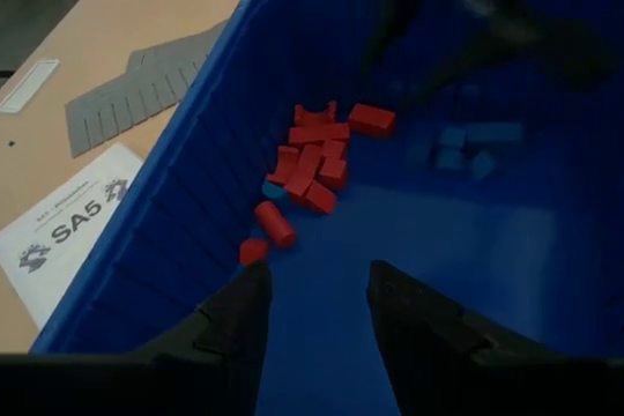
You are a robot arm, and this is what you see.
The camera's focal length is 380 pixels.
Q: The gripper is over the blue block at 483,165 and must go to the red block at 370,119. Which way across the image should it move, left or right?
A: left
Q: If a flashlight at the blue block at 483,165 were aimed straight at the red block at 370,119, which way across the photo would its beam point, left or right?
A: left
